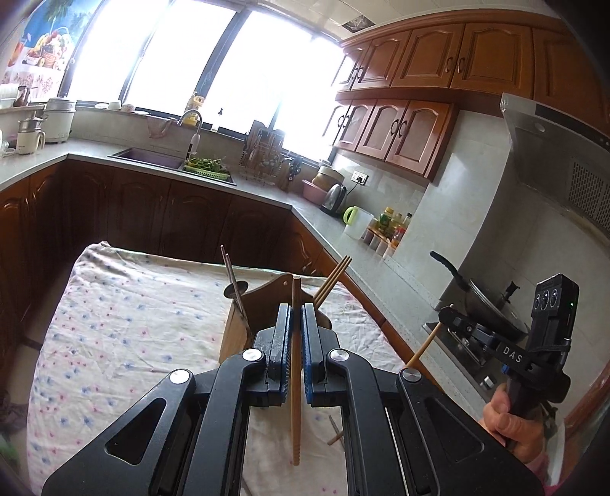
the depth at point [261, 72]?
That's 1.53 meters.

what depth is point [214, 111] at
It's 1.53 meters away.

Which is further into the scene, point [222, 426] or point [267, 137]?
Point [267, 137] lies farther out.

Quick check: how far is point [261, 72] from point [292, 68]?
It's about 0.28 meters.

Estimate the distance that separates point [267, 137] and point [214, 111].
My estimate is 0.52 meters.

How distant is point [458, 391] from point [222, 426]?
About 0.63 meters, straight-line.

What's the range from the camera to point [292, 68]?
Depth: 1.59 meters.

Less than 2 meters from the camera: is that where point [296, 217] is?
Yes.

